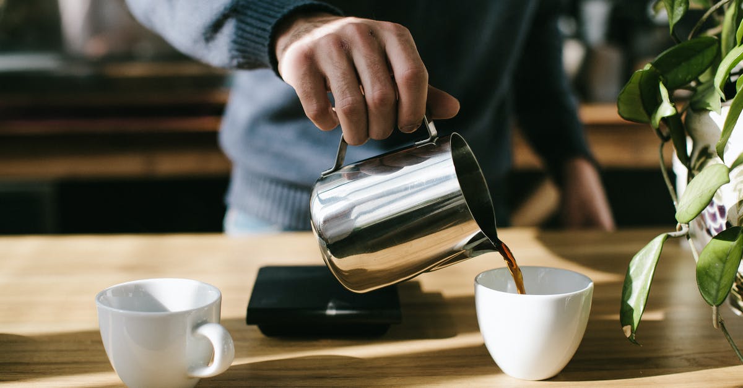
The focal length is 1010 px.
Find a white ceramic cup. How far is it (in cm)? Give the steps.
Pixel: (532, 319)
Endpoints: (482, 335), (592, 296)
Size in pixels = sqrt((592 - 482)^2 + (335 - 296)^2) = 117 px
Real size: about 7.9 cm
Depth = focal length * real size / size in pixels = 1010 * 7.9 / 117 = 68.2 cm
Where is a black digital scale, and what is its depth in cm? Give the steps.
Pixel: (318, 304)
Endpoints: (251, 296), (401, 314)
Size in pixels = sqrt((401 - 251)^2 + (314 - 296)^2) = 151 px
Real size: about 11.3 cm
Depth = focal length * real size / size in pixels = 1010 * 11.3 / 151 = 75.6 cm
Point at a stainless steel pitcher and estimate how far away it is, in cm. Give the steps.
Pixel: (402, 213)
Endpoints: (317, 237), (486, 187)
Size in pixels = sqrt((486 - 317)^2 + (237 - 187)^2) = 176 px
Real size: about 12.2 cm
Depth = focal length * real size / size in pixels = 1010 * 12.2 / 176 = 70.0 cm
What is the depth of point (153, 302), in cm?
70.8
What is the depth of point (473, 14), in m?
1.092
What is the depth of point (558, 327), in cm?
67.6
